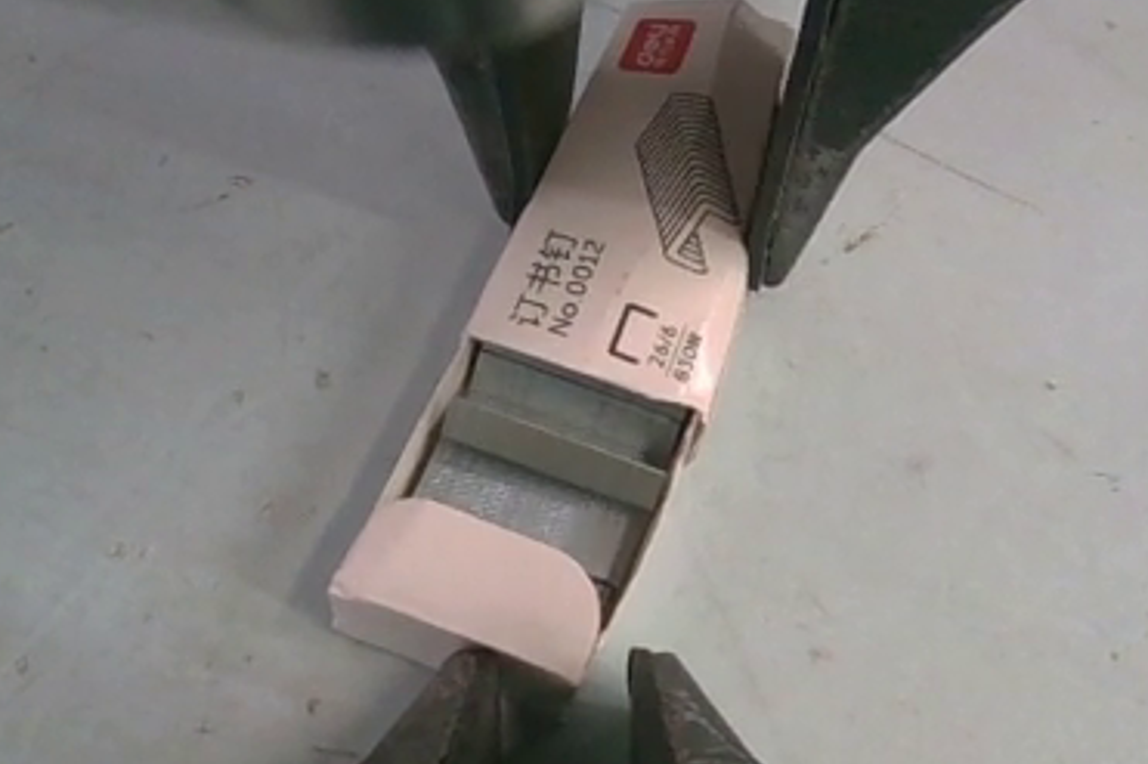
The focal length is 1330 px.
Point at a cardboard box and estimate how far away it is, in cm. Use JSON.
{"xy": [499, 549], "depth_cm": 14.4}
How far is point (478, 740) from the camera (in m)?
0.12
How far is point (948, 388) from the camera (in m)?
0.18
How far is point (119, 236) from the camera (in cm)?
17.7
